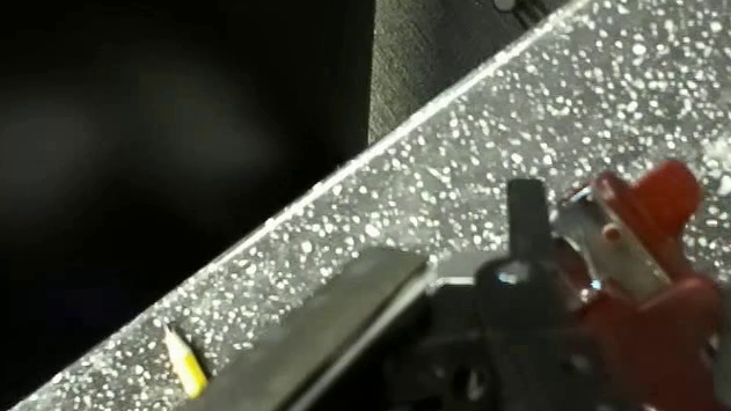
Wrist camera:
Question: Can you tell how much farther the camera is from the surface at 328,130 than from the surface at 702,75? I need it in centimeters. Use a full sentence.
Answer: The surface at 328,130 is farther from the camera than the surface at 702,75 by 69.3 centimetres.

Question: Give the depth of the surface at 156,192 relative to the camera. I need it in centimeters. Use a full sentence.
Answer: The camera sees the surface at 156,192 at a depth of 56.7 centimetres.

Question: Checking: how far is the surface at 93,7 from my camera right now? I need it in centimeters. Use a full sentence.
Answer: The surface at 93,7 appears at a camera distance of 46.7 centimetres.

